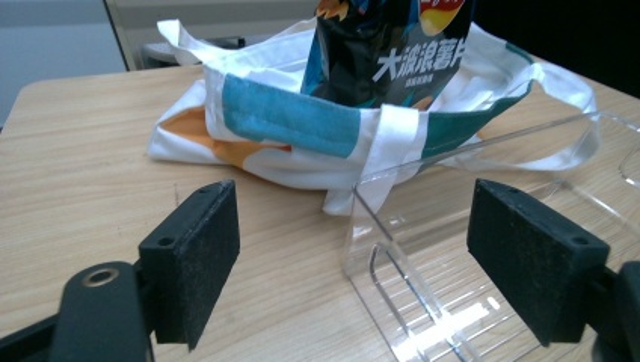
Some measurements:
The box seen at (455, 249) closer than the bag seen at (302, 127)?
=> No.
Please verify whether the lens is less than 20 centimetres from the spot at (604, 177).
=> No.
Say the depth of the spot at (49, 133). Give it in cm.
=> Approximately 33.2 centimetres.
